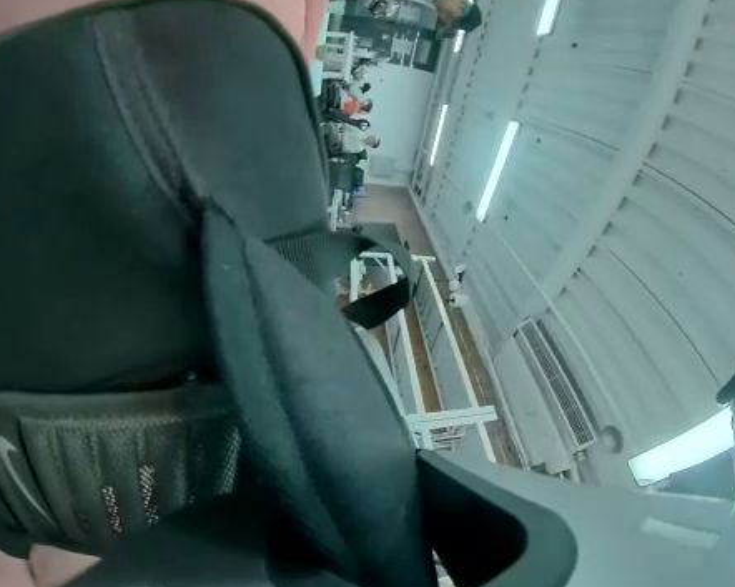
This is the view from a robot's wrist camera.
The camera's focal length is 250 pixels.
- How far off is the spot at (549, 261) from whoever took this picture? Reply in plain English.
- The camera is 2.21 metres from the spot at (549, 261).
- Report the depth value at the spot at (571, 316). Reply in plain English.
- Roughly 1.87 metres from the viewpoint.
- depth check: the spot at (381, 125) vs the spot at (596, 350), which is farther
Reply in plain English.
- The spot at (381, 125) is the farther one.
- Find the depth of the spot at (416, 165). Reply in plain English.
- It's 5.23 metres away.
- Figure out whether the spot at (561, 150) or the spot at (421, 137) is nearer the camera. Reply in plain English.
- Closer: the spot at (561, 150)
- Judging from the image, how far is the spot at (381, 125) from the spot at (421, 137)? Reply in plain English.
- They're about 0.90 metres apart.
